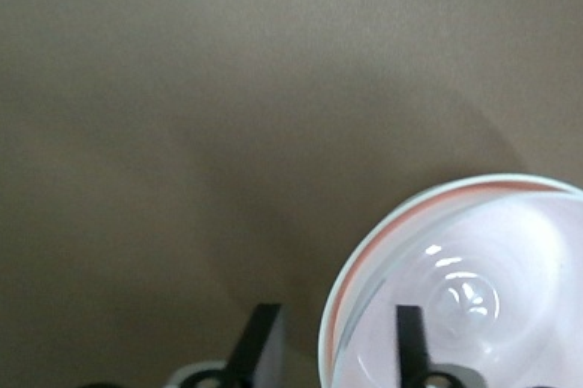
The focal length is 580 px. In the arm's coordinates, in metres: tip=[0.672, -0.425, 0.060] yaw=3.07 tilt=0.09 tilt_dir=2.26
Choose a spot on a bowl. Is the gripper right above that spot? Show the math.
Bowl: at (547, 323)
Going straight down, the gripper lands at: (337, 248)
Offset right in the picture ≈ 0.081 m
Offset up in the picture ≈ -0.029 m
Picture right, in the arm's axes = (cos(yaw), sin(yaw)) = (cos(3.07), sin(3.07)) = (-0.997, 0.072)
Picture up, in the arm's axes = (-sin(yaw), cos(yaw)) = (-0.072, -0.997)
Move = offset right · picture right + offset up · picture up = 0.081 · (-0.997, 0.072) + (-0.029) · (-0.072, -0.997) = (-0.079, 0.035) m
Goal = tip + move = (0.672, -0.425) + (-0.079, 0.035) = (0.593, -0.390) m
Length of the move = √((-0.079)² + 0.035²) = 0.086 m
Lined up (within 0.02 m)? 0.086 ≥ 0.02, so no
